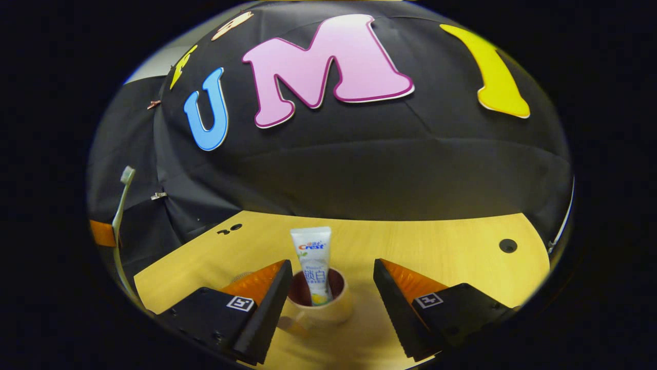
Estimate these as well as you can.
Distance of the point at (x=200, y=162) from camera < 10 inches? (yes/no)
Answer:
no
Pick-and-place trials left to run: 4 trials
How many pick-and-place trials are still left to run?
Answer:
There are 4 trials left to run.
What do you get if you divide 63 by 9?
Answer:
Seven
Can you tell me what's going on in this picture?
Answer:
A wide-angle view between two black and orange gripper fingers shows a light wooden table with a tube standing in a cup, in front of a black cloth decorated with colorful letters.
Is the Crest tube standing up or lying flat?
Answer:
It is standing up, leaning slightly inside a cup.
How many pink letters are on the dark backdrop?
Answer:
There is one large pink letter.
